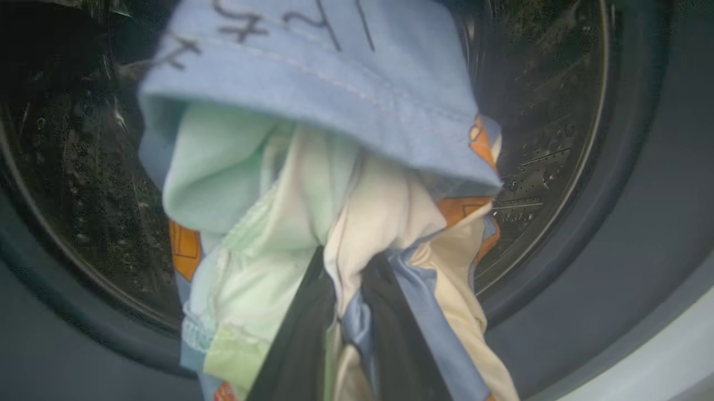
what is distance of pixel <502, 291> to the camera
7.3 inches

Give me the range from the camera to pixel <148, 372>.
6.1 inches

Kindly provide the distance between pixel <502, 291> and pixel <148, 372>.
9.0 inches

